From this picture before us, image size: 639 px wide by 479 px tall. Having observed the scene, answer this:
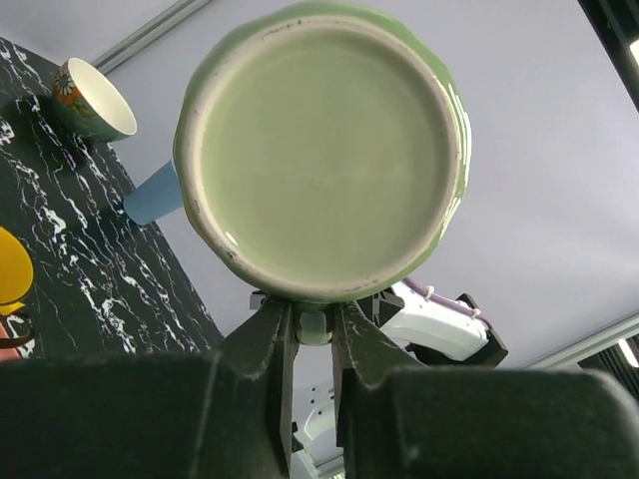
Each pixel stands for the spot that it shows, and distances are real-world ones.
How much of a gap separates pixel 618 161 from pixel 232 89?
922 mm

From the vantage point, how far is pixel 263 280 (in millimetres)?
106

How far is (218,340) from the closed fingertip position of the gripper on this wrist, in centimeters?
68.9

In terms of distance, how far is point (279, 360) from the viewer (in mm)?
78

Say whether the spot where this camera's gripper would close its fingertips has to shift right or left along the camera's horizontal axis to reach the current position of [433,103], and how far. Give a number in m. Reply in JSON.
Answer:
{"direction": "right", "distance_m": 0.031}

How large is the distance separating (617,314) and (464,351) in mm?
548

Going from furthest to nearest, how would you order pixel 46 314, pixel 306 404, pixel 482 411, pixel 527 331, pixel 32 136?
pixel 527 331 → pixel 32 136 → pixel 306 404 → pixel 46 314 → pixel 482 411

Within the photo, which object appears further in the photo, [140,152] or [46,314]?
[140,152]

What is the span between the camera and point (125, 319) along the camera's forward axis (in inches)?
22.23

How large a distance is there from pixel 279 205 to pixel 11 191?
0.556 meters

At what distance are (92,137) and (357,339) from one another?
781 millimetres

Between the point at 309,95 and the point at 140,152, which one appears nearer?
the point at 309,95

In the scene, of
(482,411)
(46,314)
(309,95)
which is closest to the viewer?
(482,411)

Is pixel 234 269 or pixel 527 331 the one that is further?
pixel 527 331

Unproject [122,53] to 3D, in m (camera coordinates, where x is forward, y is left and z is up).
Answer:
(0.834, 0.430, 0.411)

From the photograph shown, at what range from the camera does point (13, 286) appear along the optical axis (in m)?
0.337

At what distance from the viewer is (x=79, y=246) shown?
1.825 feet

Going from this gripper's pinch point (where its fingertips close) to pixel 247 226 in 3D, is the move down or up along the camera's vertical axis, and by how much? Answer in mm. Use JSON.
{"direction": "up", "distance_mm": 24}

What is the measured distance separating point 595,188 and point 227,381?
93.9cm

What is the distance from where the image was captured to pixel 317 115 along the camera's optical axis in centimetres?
9.9

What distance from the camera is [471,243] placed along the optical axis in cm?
81.1

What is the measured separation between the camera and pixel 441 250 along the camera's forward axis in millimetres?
815

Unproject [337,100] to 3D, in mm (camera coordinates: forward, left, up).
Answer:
(98, -4, 36)

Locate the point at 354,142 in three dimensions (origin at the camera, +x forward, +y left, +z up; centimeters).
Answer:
(10.0, -0.9, 2.6)

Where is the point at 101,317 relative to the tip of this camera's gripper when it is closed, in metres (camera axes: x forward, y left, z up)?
(0.374, 0.296, -0.082)

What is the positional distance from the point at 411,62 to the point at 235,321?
82.0 centimetres

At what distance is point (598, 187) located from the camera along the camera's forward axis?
77.9 centimetres
